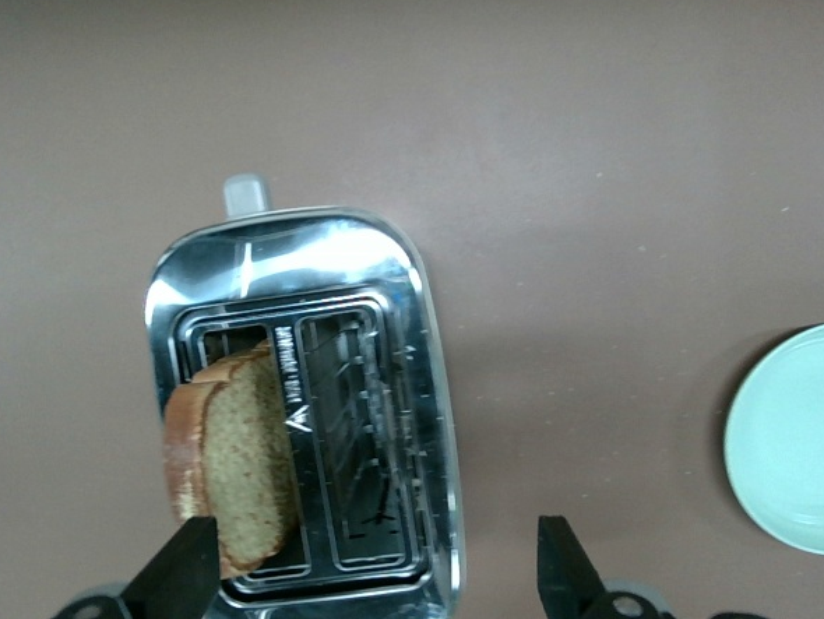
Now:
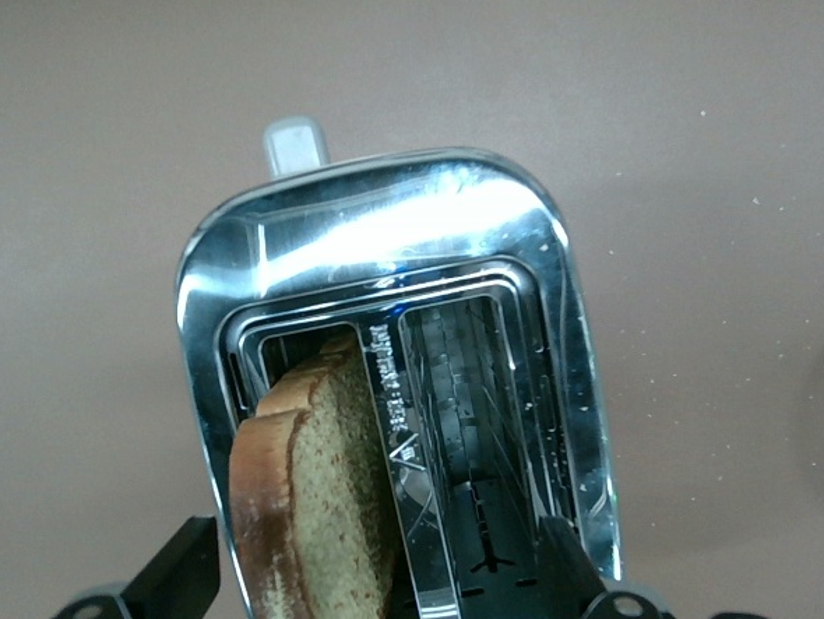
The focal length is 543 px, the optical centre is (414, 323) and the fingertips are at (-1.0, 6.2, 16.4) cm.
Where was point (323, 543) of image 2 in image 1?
[228, 472]
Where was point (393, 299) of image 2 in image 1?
[293, 310]
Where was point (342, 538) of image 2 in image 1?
[248, 475]
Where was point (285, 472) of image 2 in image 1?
[200, 418]
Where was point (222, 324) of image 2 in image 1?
[176, 320]
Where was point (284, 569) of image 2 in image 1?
[193, 480]
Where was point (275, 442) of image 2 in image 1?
[196, 398]
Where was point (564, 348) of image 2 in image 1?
[412, 352]
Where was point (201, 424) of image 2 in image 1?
[158, 390]
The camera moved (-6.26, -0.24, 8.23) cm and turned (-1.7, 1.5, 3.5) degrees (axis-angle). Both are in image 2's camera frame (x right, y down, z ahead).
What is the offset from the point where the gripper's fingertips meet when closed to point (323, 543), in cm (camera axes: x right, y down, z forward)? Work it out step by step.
Match in image 1: (228, 472)
Lens distortion: small
With the camera's turn undone = (228, 472) rotated by (1.7, -1.5, -3.5) degrees = (223, 468)
Disparity in x = 223 − 323 = -100 px
Pixels from centre = 223 − 414 = -191 px
Depth = (focal length × move right − pixels from centre × move ahead) / disparity = (543 × (-6.26) − (-191) × 8.23) / (-100) = (-3399.18 − (-1571.93)) / (-100) = -1827.25 / (-100) = 18.3 cm
Right of the camera = (x − centre x) × depth / focal length = (323 − 414) × 18.3 / 543 = -3.1 cm
Down from the camera = (y − centre y) × depth / focal length = (543 − 323) × 18.3 / 543 = 7.4 cm
From the fingertips = (right, down, depth) − fingertips = (-3.1, 7.4, 18.3) − (-1.0, 6.2, 16.4) = (-2.1, 1.2, 1.9) cm
Between the fingers? no
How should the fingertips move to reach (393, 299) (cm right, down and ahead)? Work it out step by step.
Match in image 1: (293, 310)
Lens distortion: small
With the camera's turn undone = (293, 310) rotated by (1.7, -1.5, -3.5) degrees = (277, 302)
Disparity in x = 277 − 393 = -116 px
Pixels from centre = 277 − 414 = -137 px
Depth = (focal length × move right − pixels from centre × move ahead) / disparity = (543 × (-6.26) − (-137) × 8.23) / (-116) = (-3399.18 − (-1127.51)) / (-116) = -2271.67 / (-116) = 19.6 cm
Right of the camera = (x − centre x) × depth / focal length = (393 − 414) × 19.6 / 543 = -0.8 cm
Down from the camera = (y − centre y) × depth / focal length = (299 − 323) × 19.6 / 543 = -0.9 cm
From the fingertips = (right, down, depth) − fingertips = (-0.8, -0.9, 19.6) − (-1.0, 6.2, 16.4) = (0.2, -7.1, 3.2) cm
Between the fingers? no
